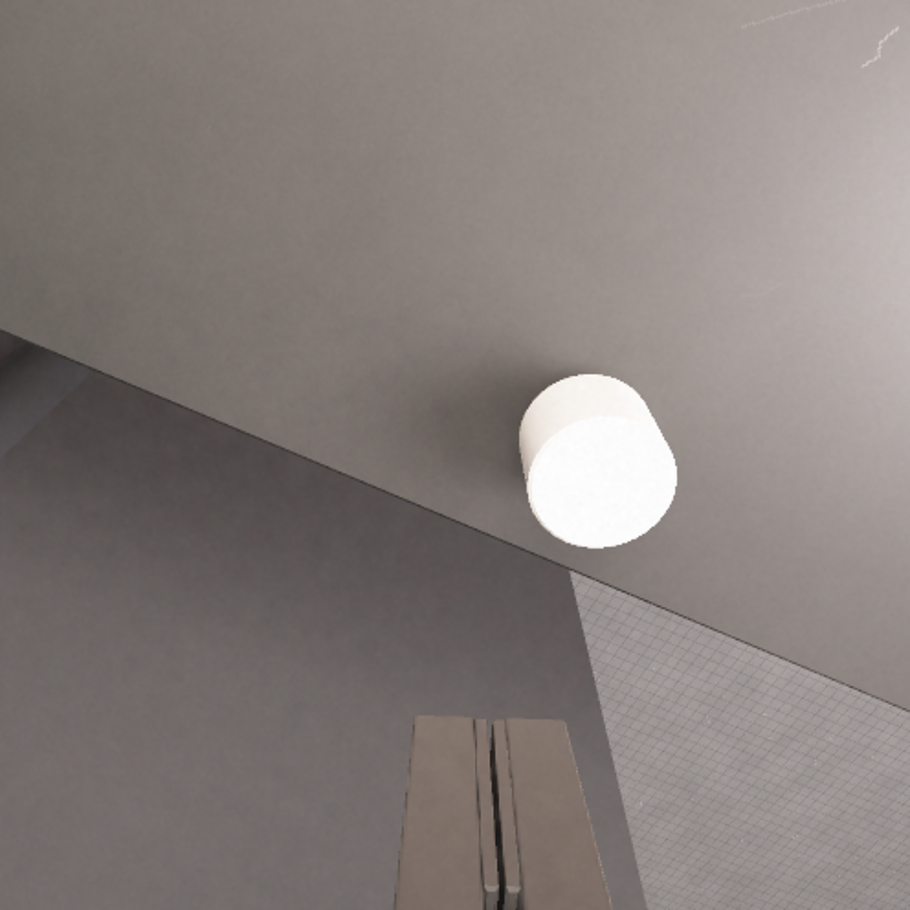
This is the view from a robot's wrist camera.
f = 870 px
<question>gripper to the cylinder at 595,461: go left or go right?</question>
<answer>Right.</answer>
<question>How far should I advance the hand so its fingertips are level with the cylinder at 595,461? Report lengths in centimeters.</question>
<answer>16.7 cm.</answer>
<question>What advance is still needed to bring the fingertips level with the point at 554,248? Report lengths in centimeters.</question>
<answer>20.8 cm.</answer>
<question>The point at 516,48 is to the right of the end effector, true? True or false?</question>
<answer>True.</answer>
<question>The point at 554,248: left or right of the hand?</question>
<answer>Right.</answer>
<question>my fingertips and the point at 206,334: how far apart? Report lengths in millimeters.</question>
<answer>230 mm.</answer>
